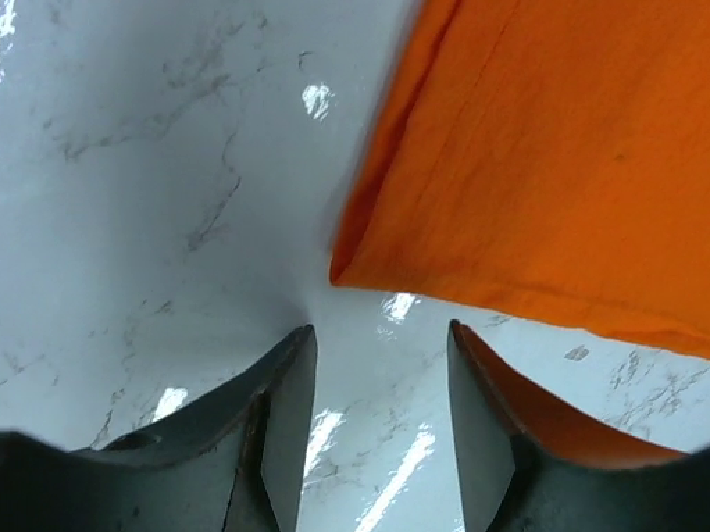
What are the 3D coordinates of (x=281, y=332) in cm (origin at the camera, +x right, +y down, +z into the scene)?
(-2.0, 1.8, 14.9)

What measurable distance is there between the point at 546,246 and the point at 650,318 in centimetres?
7.2

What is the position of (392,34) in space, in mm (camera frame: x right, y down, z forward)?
(8, -51, 119)

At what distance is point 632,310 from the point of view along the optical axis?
193 millimetres

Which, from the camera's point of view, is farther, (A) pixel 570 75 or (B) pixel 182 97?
(A) pixel 570 75

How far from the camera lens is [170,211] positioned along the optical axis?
12.3 cm

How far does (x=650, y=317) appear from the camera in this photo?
0.200m

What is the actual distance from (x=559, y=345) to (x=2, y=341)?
0.168 metres

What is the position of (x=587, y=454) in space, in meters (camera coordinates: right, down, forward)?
(0.028, 0.023, 0.064)

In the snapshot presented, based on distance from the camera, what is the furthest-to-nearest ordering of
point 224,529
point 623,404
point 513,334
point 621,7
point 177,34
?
point 623,404 → point 513,334 → point 621,7 → point 177,34 → point 224,529

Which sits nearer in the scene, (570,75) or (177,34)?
(177,34)

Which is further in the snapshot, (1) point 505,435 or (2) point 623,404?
(2) point 623,404

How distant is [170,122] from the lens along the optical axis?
114 millimetres

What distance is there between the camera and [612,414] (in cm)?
23.1

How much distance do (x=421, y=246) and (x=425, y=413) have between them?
0.070 m

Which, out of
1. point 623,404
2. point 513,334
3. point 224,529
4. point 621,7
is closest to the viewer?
point 224,529

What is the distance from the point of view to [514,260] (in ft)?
0.527

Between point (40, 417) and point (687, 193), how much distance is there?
0.199 meters

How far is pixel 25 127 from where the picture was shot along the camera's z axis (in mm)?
105

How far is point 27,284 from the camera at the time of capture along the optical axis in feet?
0.393

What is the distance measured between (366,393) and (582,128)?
10.1 cm

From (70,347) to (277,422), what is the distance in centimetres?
6.3

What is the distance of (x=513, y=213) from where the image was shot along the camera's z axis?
150 mm
